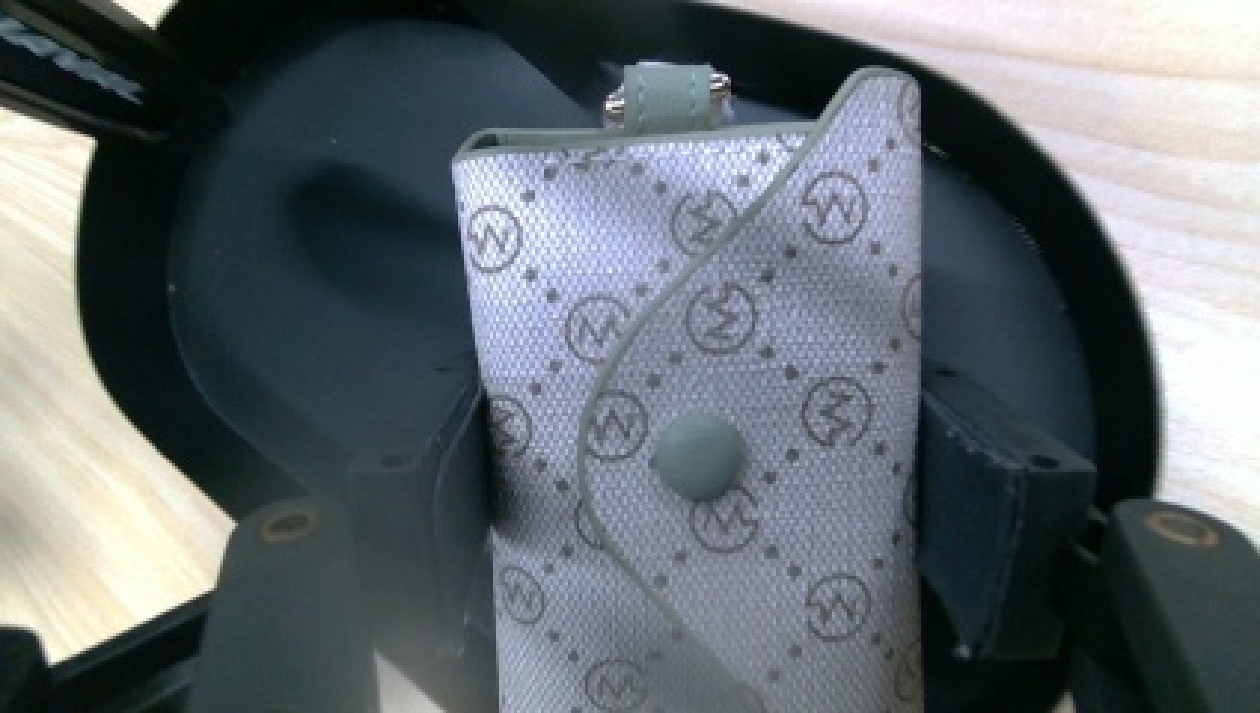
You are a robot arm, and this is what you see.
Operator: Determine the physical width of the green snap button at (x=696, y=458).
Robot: ~1.0 cm.
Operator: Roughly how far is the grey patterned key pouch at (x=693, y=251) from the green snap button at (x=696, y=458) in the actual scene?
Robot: ~2.5 cm.
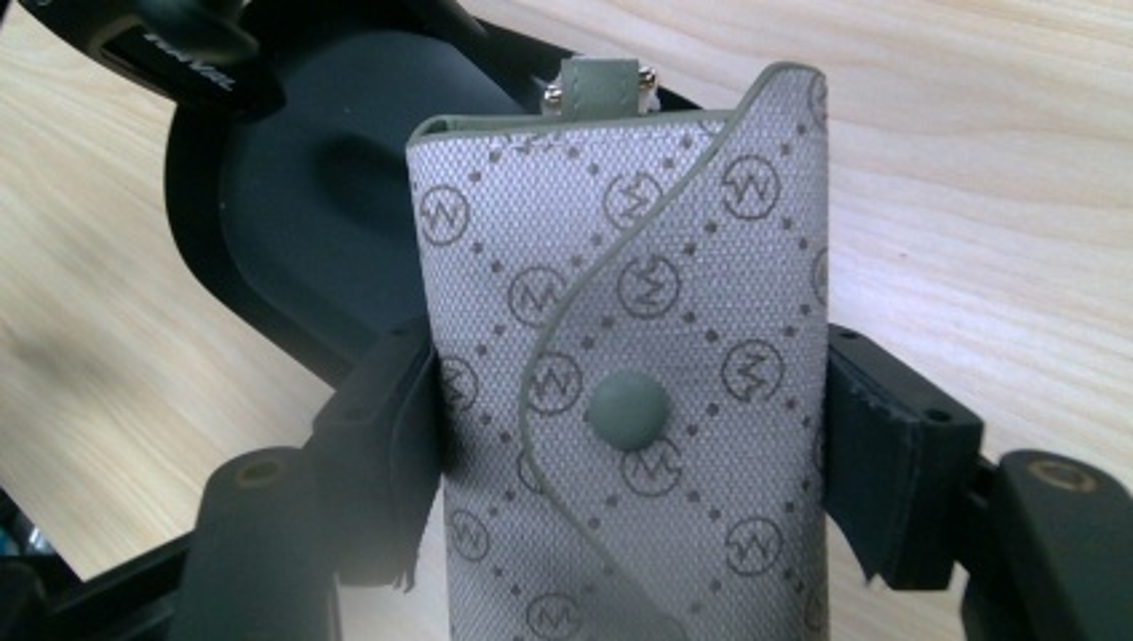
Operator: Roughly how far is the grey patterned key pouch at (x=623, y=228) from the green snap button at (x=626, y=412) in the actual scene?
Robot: ~2.4 cm.
